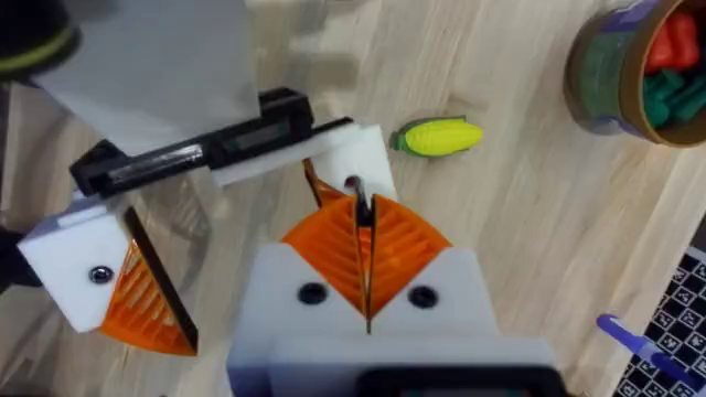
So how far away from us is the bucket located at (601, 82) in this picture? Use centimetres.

It's 38.3 centimetres away.

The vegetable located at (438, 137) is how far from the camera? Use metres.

0.381 metres or so.

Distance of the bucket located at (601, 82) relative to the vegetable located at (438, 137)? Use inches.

That's roughly 6.5 inches.

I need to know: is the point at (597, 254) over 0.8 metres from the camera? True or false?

False.

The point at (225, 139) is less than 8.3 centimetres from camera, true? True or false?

False.

